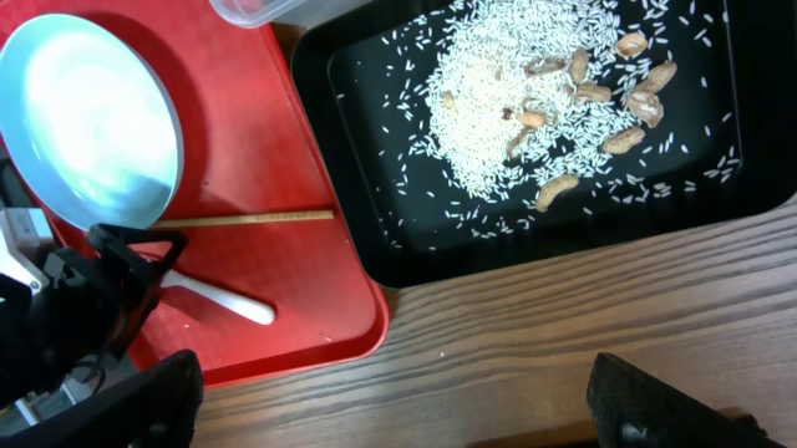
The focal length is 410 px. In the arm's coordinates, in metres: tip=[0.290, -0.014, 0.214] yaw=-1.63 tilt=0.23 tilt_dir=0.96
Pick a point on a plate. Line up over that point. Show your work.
Plate: pixel (90, 123)
Going straight down, the gripper lands at: (455, 182)
Gap right in the picture ~ -0.323 m
Gap up in the picture ~ 0.038 m
Picture right, in the arm's axes = (cos(yaw), sin(yaw)) = (cos(-1.63), sin(-1.63)) = (-0.059, -0.998)
Picture up, in the arm's axes = (-sin(yaw), cos(yaw)) = (0.998, -0.059)
Move = gap right * picture right + gap up * picture up = -0.323 * (-0.059, -0.998) + 0.038 * (0.998, -0.059) = (0.057, 0.320) m
Target = tip + move = (0.290, -0.014) + (0.057, 0.320) = (0.347, 0.306) m
Length of the move = sqrt(0.057**2 + 0.320**2) = 0.325 m
Lined up already (within 0.02 m)? 0.325 >= 0.02, so no
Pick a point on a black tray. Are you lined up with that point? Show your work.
Black tray: pixel (341, 55)
Going straight down, the gripper lands at: (455, 182)
Gap right in the picture ~ -0.085 m
Gap up in the picture ~ 0.090 m
Picture right, in the arm's axes = (cos(yaw), sin(yaw)) = (cos(-1.63), sin(-1.63)) = (-0.059, -0.998)
Picture up, in the arm's axes = (-sin(yaw), cos(yaw)) = (0.998, -0.059)
Move = gap right * picture right + gap up * picture up = -0.085 * (-0.059, -0.998) + 0.090 * (0.998, -0.059) = (0.095, 0.080) m
Target = tip + move = (0.290, -0.014) + (0.095, 0.080) = (0.385, 0.066) m
Length of the move = sqrt(0.095**2 + 0.080**2) = 0.124 m
Lined up (within 0.02 m)? 0.124 >= 0.02, so no
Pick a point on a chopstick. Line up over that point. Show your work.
Chopstick: pixel (316, 215)
Going straight down, the gripper lands at: (455, 182)
Gap right in the picture ~ -0.112 m
Gap up in the picture ~ -0.034 m
Picture right, in the arm's axes = (cos(yaw), sin(yaw)) = (cos(-1.63), sin(-1.63)) = (-0.059, -0.998)
Picture up, in the arm's axes = (-sin(yaw), cos(yaw)) = (0.998, -0.059)
Move = gap right * picture right + gap up * picture up = -0.112 * (-0.059, -0.998) + (-0.034) * (0.998, -0.059) = (-0.027, 0.114) m
Target = tip + move = (0.290, -0.014) + (-0.027, 0.114) = (0.263, 0.100) m
Length of the move = sqrt((-0.027)**2 + 0.114**2) = 0.117 m
Lined up already (within 0.02 m)? 0.117 >= 0.02, so no
